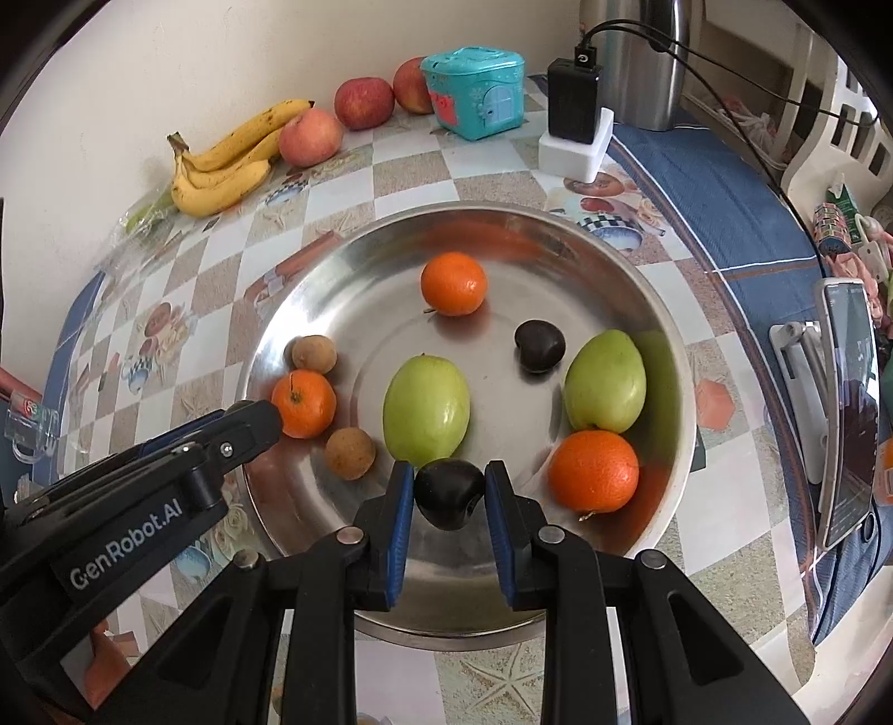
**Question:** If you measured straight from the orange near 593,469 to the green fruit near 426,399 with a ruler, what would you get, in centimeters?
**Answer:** around 7.3 centimeters

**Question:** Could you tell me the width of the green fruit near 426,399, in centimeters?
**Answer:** around 3.8 centimeters

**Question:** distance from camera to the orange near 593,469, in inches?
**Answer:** around 4.7 inches

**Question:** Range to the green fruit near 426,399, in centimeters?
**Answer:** around 14.1 centimeters

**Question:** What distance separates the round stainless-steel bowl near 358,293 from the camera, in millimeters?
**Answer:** around 206 millimeters

